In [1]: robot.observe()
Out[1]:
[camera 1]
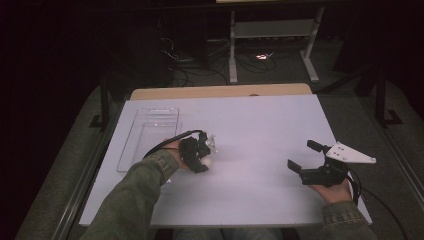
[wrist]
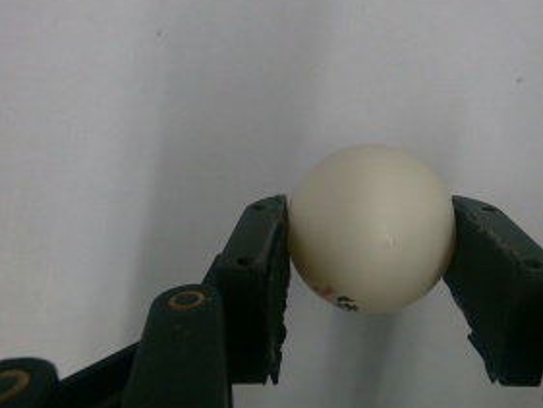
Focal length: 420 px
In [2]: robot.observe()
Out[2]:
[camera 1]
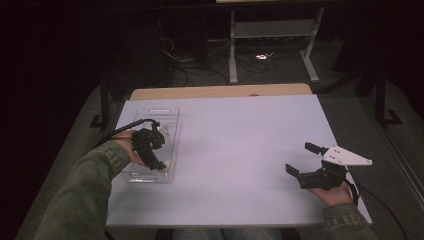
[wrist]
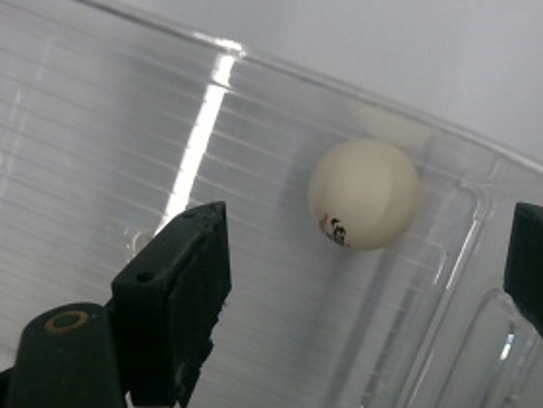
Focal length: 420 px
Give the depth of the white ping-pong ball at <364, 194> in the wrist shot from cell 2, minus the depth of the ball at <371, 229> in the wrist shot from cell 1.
61 mm.
